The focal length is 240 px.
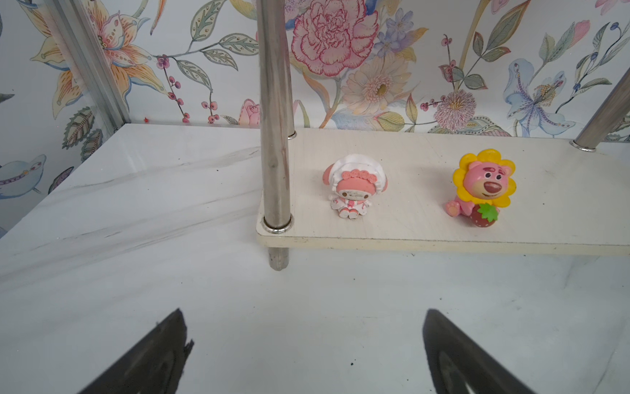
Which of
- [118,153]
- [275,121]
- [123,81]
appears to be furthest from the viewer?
[123,81]

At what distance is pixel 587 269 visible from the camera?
30.8 cm

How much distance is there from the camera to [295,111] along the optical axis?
0.524 m

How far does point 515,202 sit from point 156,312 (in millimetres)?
393

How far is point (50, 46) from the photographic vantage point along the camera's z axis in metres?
0.364

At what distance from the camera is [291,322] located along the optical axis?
0.781 feet

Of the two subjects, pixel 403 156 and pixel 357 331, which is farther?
pixel 403 156

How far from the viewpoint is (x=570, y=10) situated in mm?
443

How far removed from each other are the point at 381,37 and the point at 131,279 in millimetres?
520

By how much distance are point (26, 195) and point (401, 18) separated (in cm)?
66.7

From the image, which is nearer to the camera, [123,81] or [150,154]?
[150,154]

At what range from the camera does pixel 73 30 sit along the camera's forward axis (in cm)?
38.2

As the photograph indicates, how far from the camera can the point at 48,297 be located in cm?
23.3

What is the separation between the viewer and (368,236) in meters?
0.234

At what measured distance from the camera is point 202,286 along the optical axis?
255 mm

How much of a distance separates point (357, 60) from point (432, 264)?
373mm

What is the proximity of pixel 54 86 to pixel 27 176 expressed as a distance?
5.65 inches

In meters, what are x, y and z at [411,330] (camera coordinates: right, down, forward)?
(0.092, 0.119, 0.243)

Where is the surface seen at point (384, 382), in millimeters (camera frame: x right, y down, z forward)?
(58, 145, 213)

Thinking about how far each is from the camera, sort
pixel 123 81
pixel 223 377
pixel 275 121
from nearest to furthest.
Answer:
pixel 275 121 < pixel 223 377 < pixel 123 81

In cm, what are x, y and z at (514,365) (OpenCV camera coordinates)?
(17.8, 14.0, 23.0)

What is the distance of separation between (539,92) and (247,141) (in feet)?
2.068

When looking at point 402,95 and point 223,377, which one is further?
point 402,95
